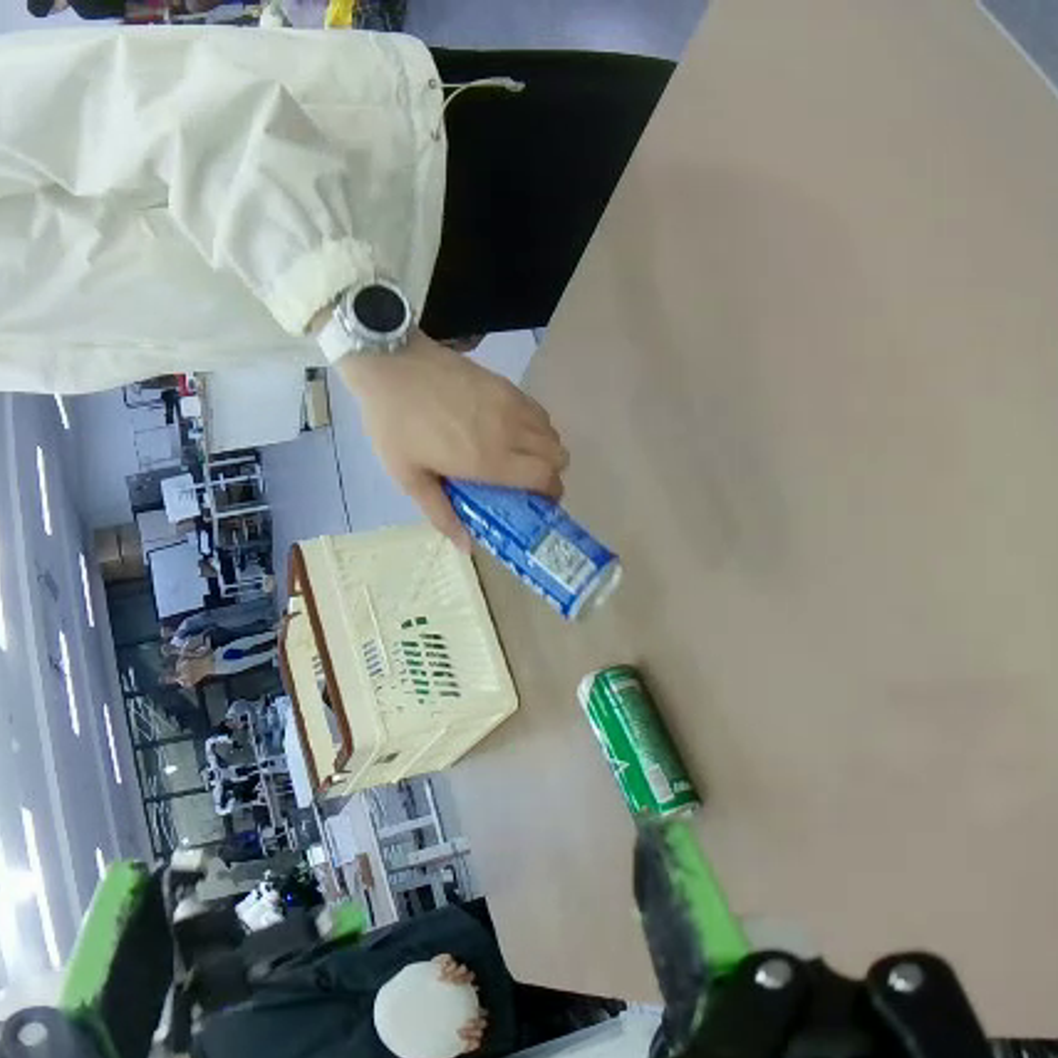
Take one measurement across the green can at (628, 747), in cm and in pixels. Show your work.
Physical span ≈ 5.7 cm
Endpoints: (606, 758), (669, 728)
Span in the image = √((669 - 606)² + (758 - 728)²) = 70 px
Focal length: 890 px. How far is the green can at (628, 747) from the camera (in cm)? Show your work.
Distance from the camera = focal length × physical span / span in the image = 890 × 5.7 / 70 = 72.5 cm
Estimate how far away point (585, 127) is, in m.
0.753
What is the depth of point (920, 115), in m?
0.320
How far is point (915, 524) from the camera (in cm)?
40.0
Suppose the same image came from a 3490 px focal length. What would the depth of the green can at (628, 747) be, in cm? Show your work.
Distance from the camera = focal length × physical span / span in the image = 3490 × 5.7 / 70 = 284.2 cm
